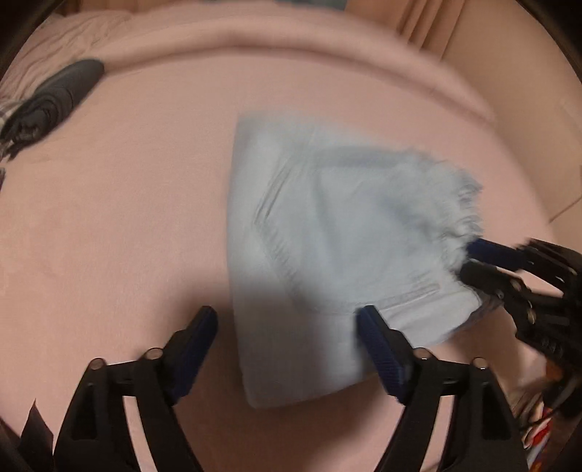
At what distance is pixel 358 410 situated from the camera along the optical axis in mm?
108

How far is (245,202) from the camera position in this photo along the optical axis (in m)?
0.14

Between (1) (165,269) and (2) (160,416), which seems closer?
(2) (160,416)

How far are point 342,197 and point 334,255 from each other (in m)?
0.04

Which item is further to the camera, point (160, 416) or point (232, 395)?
point (232, 395)

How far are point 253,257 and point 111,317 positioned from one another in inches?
3.92

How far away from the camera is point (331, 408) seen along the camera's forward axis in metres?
0.11

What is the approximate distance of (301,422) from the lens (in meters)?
0.10

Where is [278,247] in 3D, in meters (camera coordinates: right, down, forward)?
(-0.007, 0.000, 0.131)

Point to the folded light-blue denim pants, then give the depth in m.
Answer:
(327, 240), 0.136 m

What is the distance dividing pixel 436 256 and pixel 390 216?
0.05 metres

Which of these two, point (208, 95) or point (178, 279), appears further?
point (208, 95)

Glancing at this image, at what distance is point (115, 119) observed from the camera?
19.2 centimetres

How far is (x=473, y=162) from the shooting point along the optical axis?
11.20 inches

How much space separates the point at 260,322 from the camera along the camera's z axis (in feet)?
0.38

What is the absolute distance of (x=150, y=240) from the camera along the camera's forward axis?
128 mm

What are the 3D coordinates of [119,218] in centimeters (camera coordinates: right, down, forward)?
(-12.4, -2.1, 12.9)

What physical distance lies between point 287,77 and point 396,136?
0.20m
